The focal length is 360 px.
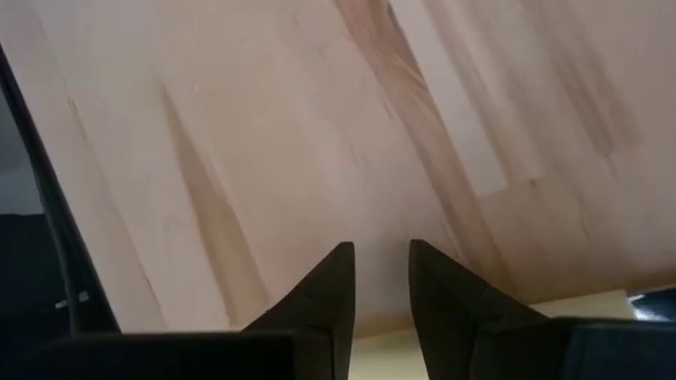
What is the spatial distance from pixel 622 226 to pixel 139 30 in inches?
7.62

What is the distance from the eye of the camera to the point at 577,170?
0.09 m

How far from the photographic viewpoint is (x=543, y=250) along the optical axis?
0.315 feet

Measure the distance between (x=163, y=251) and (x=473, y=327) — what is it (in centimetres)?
16.6

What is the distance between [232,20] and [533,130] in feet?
0.36

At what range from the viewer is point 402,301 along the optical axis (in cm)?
12.0

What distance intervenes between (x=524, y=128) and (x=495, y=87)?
0.044ft

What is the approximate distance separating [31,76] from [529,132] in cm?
26.9

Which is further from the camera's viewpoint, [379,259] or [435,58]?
[379,259]

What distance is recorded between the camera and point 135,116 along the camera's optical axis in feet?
0.57

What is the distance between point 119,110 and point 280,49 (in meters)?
0.10

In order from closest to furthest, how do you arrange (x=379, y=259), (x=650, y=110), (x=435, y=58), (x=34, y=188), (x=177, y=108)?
(x=650, y=110)
(x=435, y=58)
(x=379, y=259)
(x=177, y=108)
(x=34, y=188)

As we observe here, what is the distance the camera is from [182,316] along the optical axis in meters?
0.18

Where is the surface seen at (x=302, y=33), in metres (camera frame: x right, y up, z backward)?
(-0.012, 0.053, -0.121)

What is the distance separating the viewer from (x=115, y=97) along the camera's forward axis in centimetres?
17.9

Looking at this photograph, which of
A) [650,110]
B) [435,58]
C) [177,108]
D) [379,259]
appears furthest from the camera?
[177,108]

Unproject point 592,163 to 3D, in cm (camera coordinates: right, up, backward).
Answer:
(6.4, 0.7, -8.7)

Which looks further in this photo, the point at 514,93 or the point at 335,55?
the point at 335,55

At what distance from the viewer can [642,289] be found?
8.6cm

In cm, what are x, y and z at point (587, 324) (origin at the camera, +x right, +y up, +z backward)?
(2.6, -1.4, -3.6)

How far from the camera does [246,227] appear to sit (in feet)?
0.49

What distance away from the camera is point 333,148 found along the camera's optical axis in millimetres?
123

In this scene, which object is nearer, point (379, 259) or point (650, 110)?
point (650, 110)
